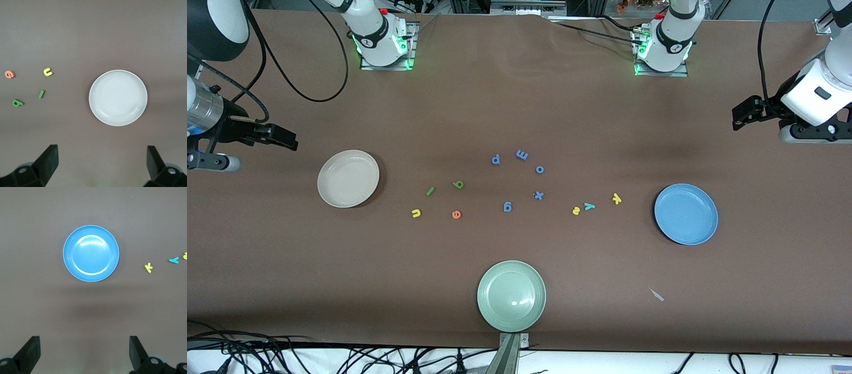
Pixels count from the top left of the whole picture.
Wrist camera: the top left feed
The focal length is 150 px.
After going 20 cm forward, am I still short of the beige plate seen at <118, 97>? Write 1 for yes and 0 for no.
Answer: 1
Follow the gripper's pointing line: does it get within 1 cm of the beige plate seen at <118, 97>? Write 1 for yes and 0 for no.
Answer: 0
